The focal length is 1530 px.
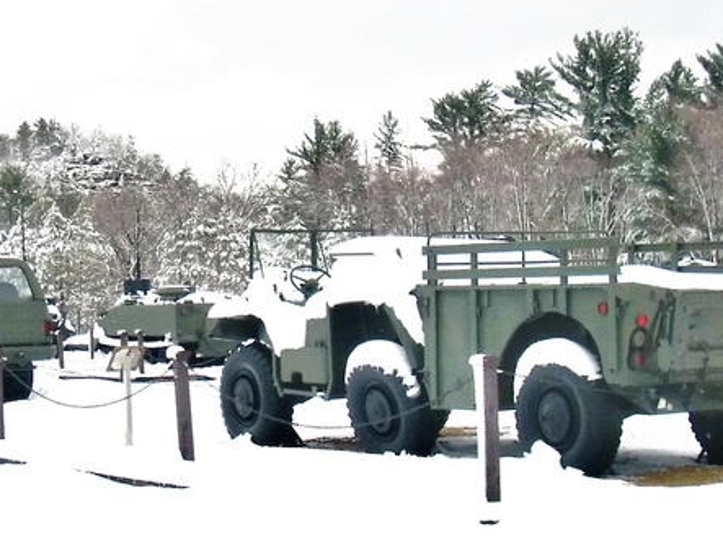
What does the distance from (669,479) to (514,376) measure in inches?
49.6

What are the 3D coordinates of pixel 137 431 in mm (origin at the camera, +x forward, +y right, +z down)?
(14658, -2159, 1556)

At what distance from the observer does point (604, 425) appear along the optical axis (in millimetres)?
10283

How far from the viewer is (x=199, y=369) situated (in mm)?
25414

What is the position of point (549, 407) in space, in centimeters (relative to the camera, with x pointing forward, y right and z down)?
(1061, 127, 93)

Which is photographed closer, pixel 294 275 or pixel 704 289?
pixel 704 289

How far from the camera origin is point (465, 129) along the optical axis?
223ft

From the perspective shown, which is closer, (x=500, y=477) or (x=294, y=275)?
(x=500, y=477)

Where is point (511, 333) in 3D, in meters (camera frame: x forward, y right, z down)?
(11.02, 1.06, 0.45)

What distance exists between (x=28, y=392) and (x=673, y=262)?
10.2m

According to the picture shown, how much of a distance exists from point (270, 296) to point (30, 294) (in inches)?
282

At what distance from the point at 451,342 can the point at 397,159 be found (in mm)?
54316

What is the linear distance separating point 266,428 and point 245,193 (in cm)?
4822

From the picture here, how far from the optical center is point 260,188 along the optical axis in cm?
6079

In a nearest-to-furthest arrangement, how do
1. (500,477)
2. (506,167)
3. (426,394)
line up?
1. (500,477)
2. (426,394)
3. (506,167)

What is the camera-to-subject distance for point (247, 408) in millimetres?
13543

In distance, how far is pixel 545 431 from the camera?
10.6 metres

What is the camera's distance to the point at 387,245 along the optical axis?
41.5 feet

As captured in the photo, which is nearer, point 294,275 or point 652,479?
point 652,479

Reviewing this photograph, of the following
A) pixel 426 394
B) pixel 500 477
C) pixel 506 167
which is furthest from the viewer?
pixel 506 167

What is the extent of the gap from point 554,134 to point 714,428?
1861 inches

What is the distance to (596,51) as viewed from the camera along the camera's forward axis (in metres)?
61.8

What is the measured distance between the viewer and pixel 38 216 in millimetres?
67735
